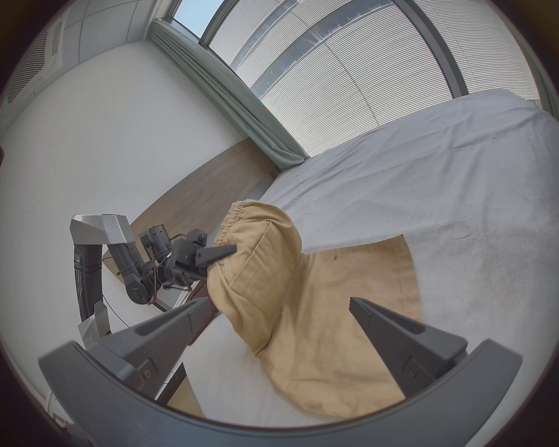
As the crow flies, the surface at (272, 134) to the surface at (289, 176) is 16.6 in.
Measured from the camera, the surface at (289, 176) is 43.9 in away.
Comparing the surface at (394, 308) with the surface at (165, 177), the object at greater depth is the surface at (165, 177).
